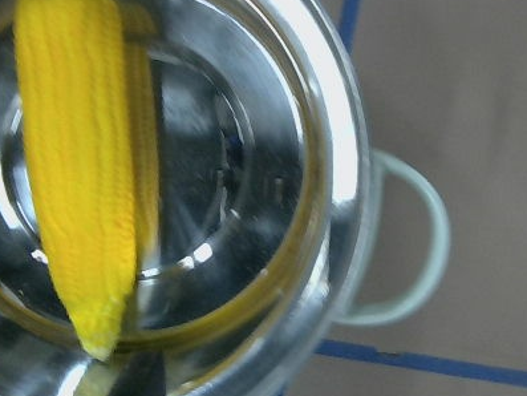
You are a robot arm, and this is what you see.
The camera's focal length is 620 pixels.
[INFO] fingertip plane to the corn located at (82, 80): 12.8cm
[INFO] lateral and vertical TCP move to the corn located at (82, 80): left by 11.3cm, up by 7.3cm
